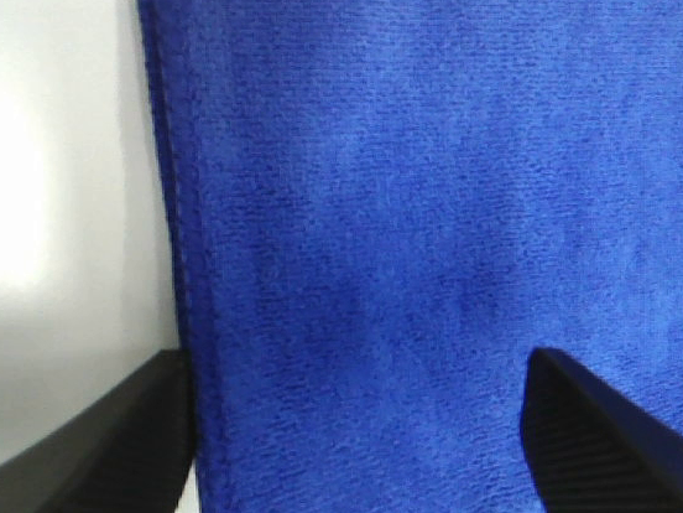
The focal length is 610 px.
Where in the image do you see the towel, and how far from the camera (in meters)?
(434, 211), 0.136 meters

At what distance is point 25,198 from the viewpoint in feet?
0.37

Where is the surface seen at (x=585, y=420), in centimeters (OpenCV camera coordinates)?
(3.7, 2.5, 9.4)

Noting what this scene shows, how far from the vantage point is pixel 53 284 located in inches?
4.57

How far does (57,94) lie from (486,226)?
0.09m

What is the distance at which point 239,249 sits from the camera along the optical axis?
4.74 inches

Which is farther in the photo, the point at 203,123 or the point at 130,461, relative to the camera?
the point at 203,123

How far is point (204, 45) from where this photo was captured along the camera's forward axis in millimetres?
113

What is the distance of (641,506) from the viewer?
0.08m

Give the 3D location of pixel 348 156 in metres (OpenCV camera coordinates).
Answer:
(0.001, -0.021, 0.126)

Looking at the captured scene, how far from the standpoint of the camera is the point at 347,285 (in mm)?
130

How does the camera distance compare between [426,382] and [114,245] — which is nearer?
[114,245]

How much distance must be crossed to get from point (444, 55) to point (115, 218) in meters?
0.08

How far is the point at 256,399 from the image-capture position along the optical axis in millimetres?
126

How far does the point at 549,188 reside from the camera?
0.15 meters

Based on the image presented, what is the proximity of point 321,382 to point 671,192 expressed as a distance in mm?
105

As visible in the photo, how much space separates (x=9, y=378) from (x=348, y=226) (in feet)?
0.23

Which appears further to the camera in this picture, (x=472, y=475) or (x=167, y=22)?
(x=472, y=475)
